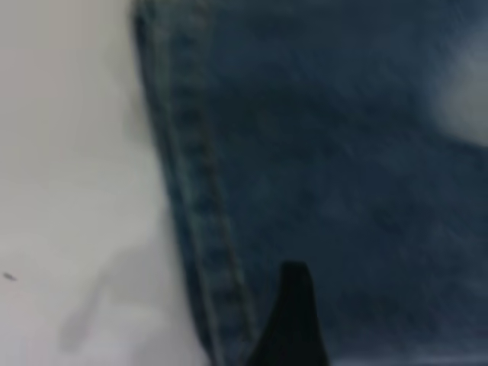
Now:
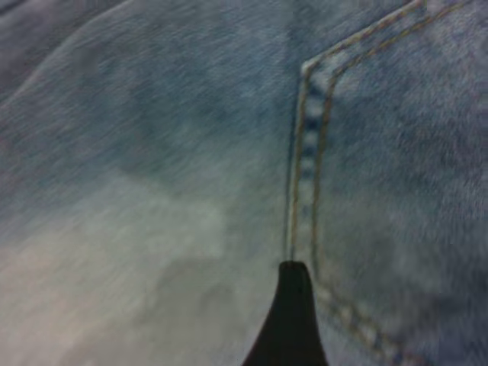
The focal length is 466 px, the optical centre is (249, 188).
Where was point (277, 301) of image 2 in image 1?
on the gripper
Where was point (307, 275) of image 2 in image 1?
on the gripper
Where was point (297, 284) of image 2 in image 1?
on the gripper
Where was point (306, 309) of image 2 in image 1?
on the gripper
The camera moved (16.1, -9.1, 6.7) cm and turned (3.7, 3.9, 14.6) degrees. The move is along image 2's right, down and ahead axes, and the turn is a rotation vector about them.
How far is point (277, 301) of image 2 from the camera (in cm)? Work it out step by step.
Same point in image 1: it moves with the camera, so can't triangulate
Estimated depth ≈ 10.4 cm
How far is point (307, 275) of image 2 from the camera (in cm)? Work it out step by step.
Same point in image 1: it moves with the camera, so can't triangulate
Estimated depth ≈ 11.7 cm
